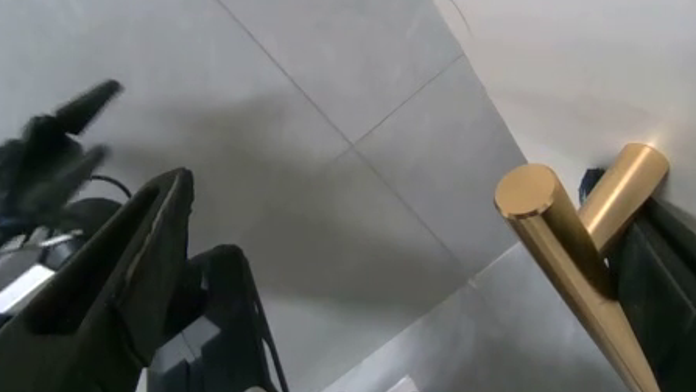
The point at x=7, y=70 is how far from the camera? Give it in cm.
54.1

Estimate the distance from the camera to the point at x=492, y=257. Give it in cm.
90.9

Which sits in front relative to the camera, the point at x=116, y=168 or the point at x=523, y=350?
point at x=116, y=168

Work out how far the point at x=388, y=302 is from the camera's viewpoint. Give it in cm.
91.2

